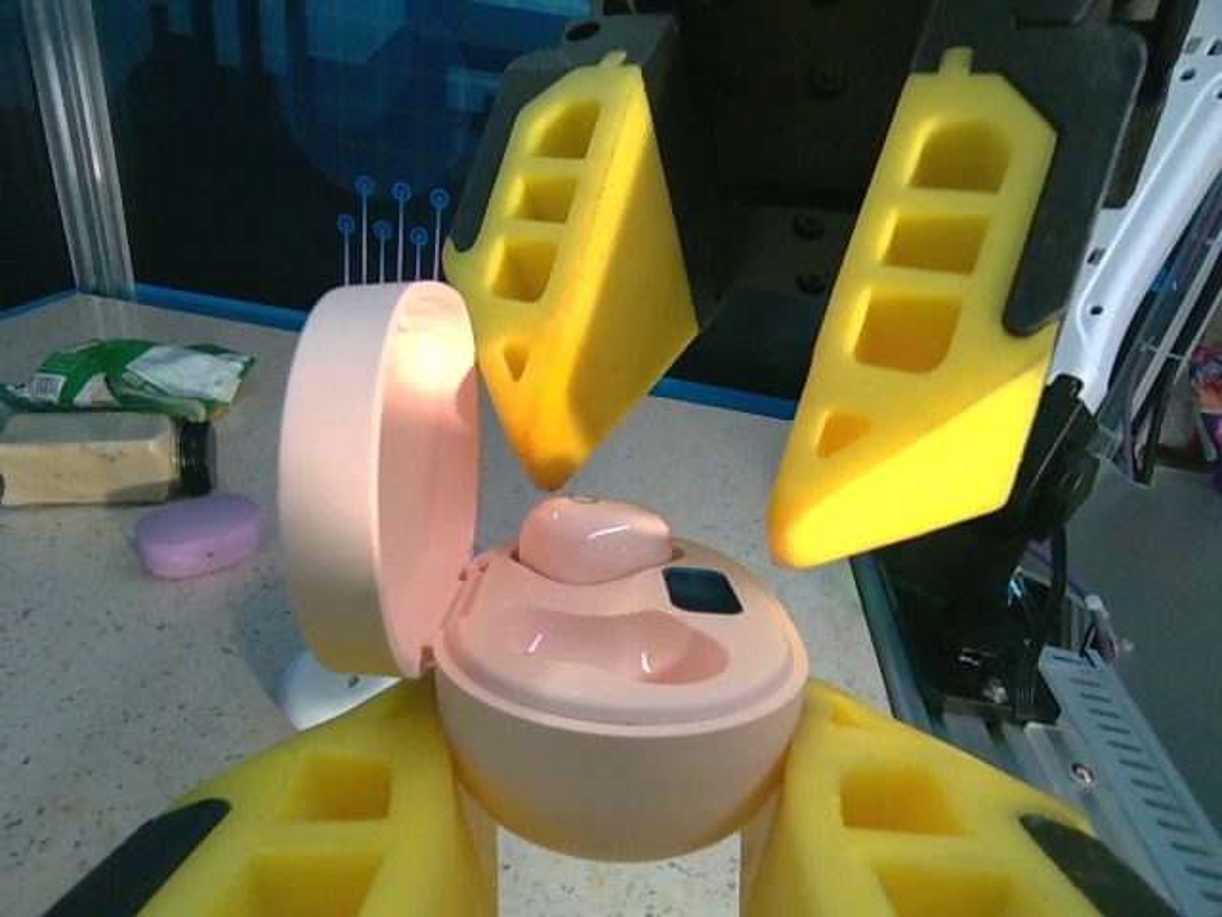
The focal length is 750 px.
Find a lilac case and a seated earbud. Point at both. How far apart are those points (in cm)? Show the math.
Lilac case: at (210, 533), depth ≈ 38.1 cm
Seated earbud: at (579, 539), depth ≈ 8.7 cm
Difference across the image ≈ 20.5 cm
Depth difference = 38.1 − 8.7 = 29.4 cm
Distance = √(difference across the image² + depth difference²) = √(20.5² + 29.4²) = 35.8 cm
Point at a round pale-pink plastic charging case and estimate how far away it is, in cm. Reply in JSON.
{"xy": [617, 721], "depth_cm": 6.2}
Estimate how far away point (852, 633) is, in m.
0.423
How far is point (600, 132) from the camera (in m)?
0.112
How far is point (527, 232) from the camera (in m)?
0.113
